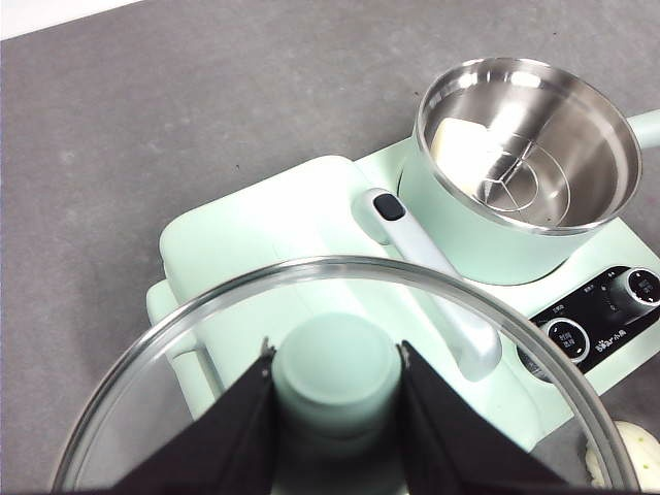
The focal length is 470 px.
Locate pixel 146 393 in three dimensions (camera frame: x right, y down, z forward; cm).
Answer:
(-12.6, 9.6, 31.2)

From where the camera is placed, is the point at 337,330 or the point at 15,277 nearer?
the point at 337,330

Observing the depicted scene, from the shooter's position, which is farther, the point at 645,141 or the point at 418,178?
the point at 645,141

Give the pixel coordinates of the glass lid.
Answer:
[205, 392]

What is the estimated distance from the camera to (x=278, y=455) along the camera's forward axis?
0.344 feet

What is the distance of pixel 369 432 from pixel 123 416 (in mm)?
252

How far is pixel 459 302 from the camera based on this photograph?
184 millimetres

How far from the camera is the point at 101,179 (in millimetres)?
453

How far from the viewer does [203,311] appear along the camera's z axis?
0.168 metres

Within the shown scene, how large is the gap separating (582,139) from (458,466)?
36.9 cm

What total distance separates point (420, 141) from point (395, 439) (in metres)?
0.249

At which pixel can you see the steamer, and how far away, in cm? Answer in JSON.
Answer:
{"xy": [485, 242], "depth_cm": 32.0}

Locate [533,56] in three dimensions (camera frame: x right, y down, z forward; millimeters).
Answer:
(244, -240, 588)

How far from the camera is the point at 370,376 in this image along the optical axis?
102 mm

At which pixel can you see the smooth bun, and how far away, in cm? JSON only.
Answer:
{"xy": [463, 151], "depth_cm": 35.0}

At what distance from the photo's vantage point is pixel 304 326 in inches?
4.52

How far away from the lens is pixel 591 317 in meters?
0.357

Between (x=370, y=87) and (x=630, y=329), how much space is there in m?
0.358

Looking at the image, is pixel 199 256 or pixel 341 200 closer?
pixel 199 256

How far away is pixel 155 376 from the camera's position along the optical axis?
31.8cm
